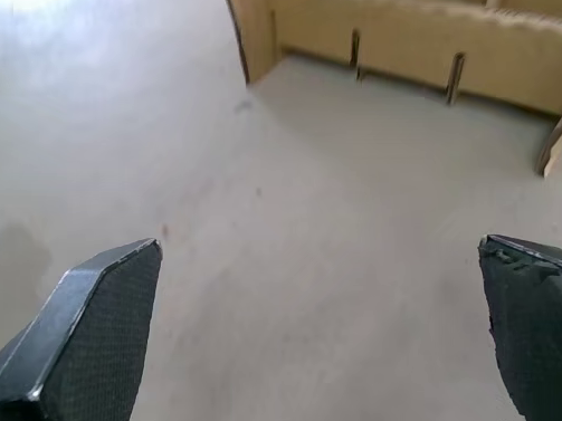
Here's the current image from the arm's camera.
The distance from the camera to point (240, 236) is 169mm.
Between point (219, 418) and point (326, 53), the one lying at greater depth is point (326, 53).
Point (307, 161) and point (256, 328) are 81mm apart.
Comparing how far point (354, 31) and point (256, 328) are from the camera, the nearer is point (256, 328).
